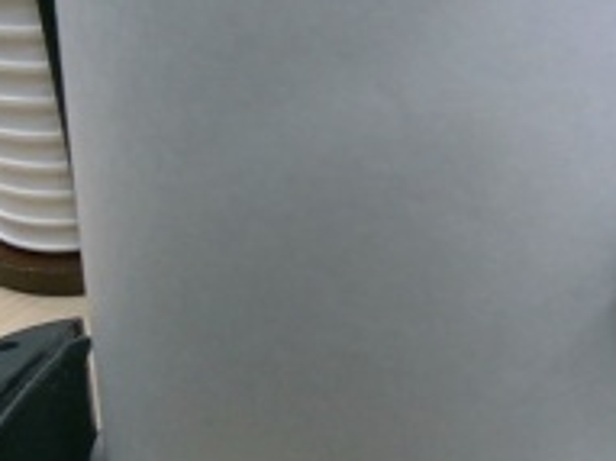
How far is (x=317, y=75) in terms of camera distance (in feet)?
0.131

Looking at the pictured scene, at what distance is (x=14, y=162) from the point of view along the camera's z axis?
25.1 cm

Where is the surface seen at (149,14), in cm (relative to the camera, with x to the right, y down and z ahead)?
(-1.0, -1.4, 4.7)

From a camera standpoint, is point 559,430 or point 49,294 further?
point 49,294

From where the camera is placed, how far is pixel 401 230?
44 millimetres

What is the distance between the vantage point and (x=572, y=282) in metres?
0.045

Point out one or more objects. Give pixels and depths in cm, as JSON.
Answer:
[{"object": "cup", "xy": [398, 275], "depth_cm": 4.6}]

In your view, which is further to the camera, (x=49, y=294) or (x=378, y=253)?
(x=49, y=294)

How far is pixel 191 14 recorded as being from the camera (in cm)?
4.5

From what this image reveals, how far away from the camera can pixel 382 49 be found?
39mm

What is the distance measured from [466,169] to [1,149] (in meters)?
0.241

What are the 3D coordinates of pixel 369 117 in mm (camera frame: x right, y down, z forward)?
(3, -6, 40)

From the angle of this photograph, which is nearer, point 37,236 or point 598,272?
point 598,272

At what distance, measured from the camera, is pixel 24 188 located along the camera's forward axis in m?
0.255

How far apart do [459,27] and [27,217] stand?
0.248 metres

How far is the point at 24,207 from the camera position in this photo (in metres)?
0.260

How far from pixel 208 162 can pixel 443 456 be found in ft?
0.088

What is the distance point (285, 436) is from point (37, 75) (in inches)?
8.21
